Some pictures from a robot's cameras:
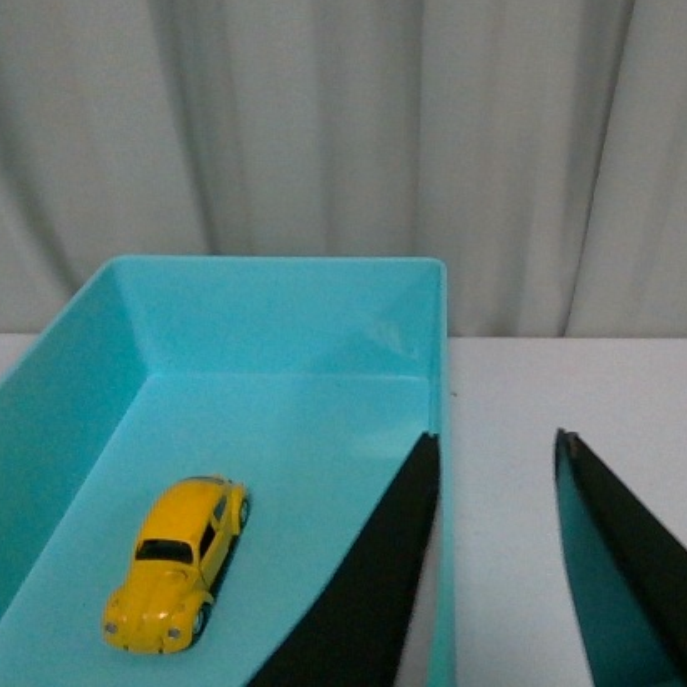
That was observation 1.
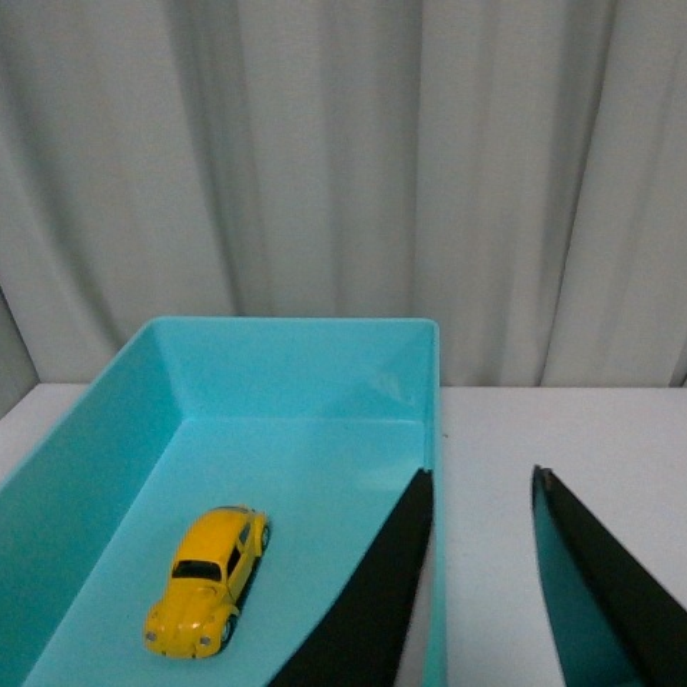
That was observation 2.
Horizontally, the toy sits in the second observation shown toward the left.
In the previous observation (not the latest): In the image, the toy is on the left.
